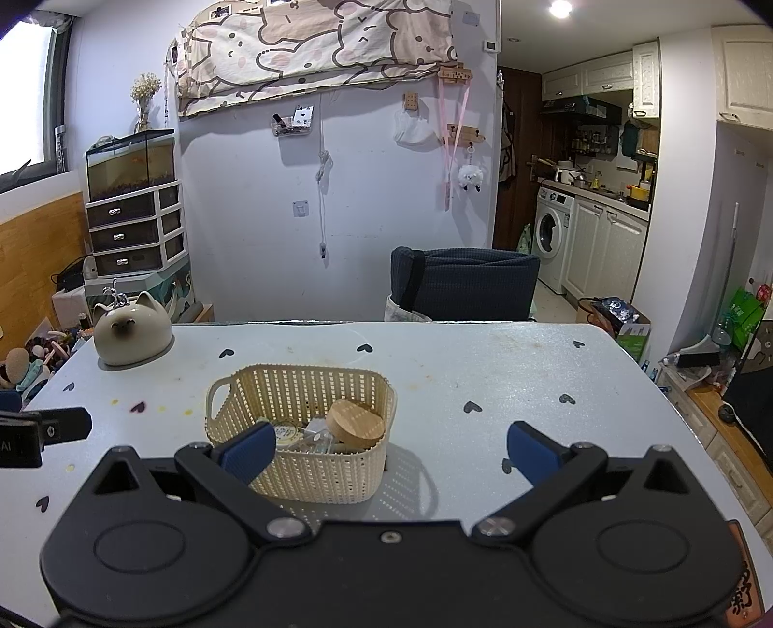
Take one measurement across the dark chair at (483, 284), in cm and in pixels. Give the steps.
Physical size ≈ 36.6 cm
Edge pixels: (390, 283), (535, 286)
Size in the image = sqrt((535 - 390)^2 + (286 - 283)^2) = 145 px
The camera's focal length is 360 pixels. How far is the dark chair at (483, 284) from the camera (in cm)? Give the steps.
Depth = focal length * physical size / size in the image = 360 * 36.6 / 145 = 90.9 cm
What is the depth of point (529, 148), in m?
2.78
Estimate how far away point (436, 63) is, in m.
0.88
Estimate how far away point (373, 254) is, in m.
1.25
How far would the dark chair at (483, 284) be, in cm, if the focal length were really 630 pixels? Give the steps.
Depth = focal length * physical size / size in the image = 630 * 36.6 / 145 = 159.0 cm
